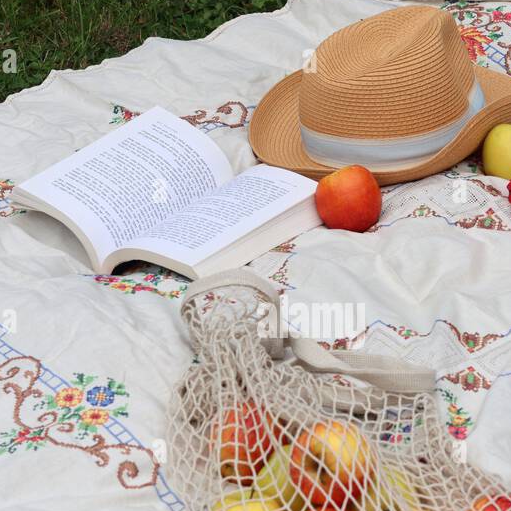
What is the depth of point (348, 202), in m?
3.24
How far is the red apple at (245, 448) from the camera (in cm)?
244.3
